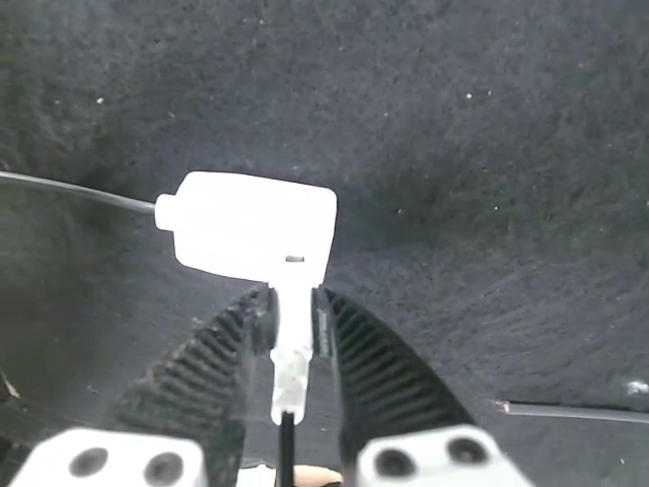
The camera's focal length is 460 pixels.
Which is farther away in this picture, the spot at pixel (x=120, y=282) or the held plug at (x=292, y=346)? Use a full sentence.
When the spot at pixel (x=120, y=282) and the held plug at (x=292, y=346) are compared by camera distance, the farther is the spot at pixel (x=120, y=282).
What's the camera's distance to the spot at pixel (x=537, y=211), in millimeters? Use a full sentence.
The distance between the lens and the spot at pixel (x=537, y=211) is 145 millimeters.
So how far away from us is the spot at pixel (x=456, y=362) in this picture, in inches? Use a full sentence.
Along the camera's viewing axis, the spot at pixel (x=456, y=362) is 7.6 inches out.
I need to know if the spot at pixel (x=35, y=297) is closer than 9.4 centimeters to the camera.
no
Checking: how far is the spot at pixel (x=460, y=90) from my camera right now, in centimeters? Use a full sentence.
Seen from the camera, the spot at pixel (x=460, y=90) lies at a depth of 12.4 centimeters.
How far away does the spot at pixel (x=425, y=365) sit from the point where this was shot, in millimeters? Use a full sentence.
From the viewpoint of this photo, the spot at pixel (x=425, y=365) is 98 millimeters away.
